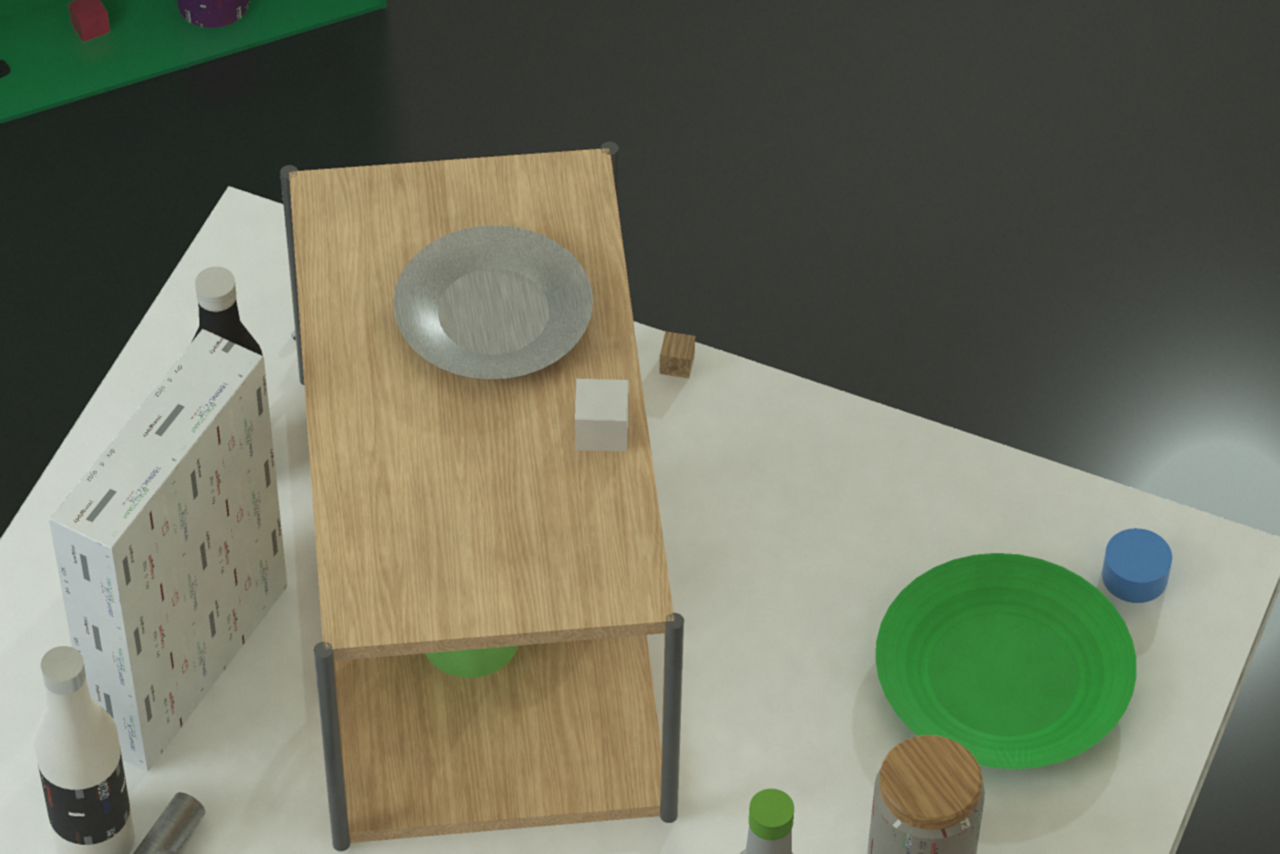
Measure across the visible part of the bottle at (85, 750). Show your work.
Physical span ≈ 5.9 cm
Opposite edges: (37, 759), (119, 745)
Apparent span = √((119 − 37)² + (759 − 745)²) = 83 px
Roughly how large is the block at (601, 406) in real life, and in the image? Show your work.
Physical span ≈ 5.2 cm
Opposite edges: (600, 450), (602, 379)
Apparent span = √((602 − 600)² + (450 − 379)²) = 71 px
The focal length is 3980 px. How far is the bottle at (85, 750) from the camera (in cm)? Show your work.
Depth = focal length × physical span / apparent span = 3980 × 5.9 / 83 = 282.9 cm
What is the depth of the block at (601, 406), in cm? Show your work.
Depth = focal length × physical span / apparent span = 3980 × 5.2 / 71 = 291.5 cm
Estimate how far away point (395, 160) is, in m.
4.391
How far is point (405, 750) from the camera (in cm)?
299.5
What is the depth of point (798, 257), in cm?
431.1
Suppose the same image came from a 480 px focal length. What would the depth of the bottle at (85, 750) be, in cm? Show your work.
Depth = focal length × physical span / apparent span = 480 × 5.9 / 83 = 34.1 cm
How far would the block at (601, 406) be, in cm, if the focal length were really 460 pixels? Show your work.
Depth = focal length × physical span / apparent span = 460 × 5.2 / 71 = 33.7 cm
